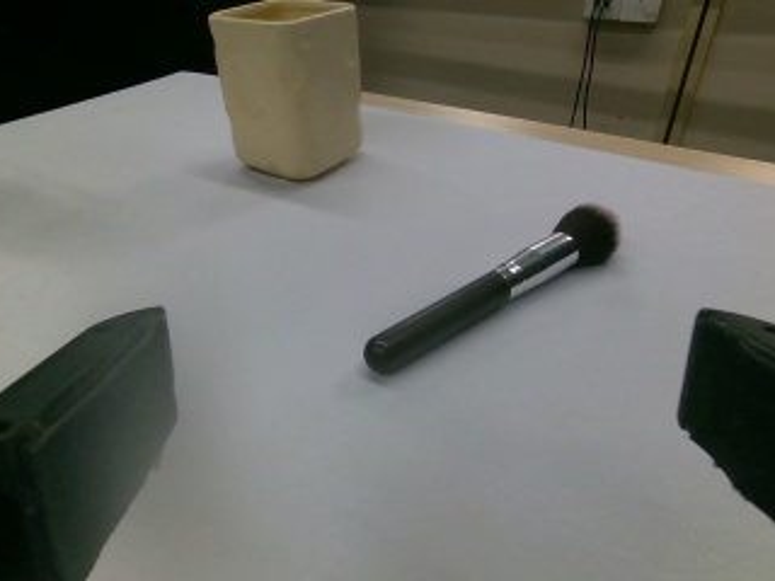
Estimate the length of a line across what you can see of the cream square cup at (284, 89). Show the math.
Actual size: about 9.5 cm
Endpoints: (223, 93), (358, 85)
Apparent size = sqrt((358 - 223)^2 + (93 - 85)^2) = 135 px
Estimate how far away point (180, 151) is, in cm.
44.7
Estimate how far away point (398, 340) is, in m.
0.225
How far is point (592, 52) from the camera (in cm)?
135.3
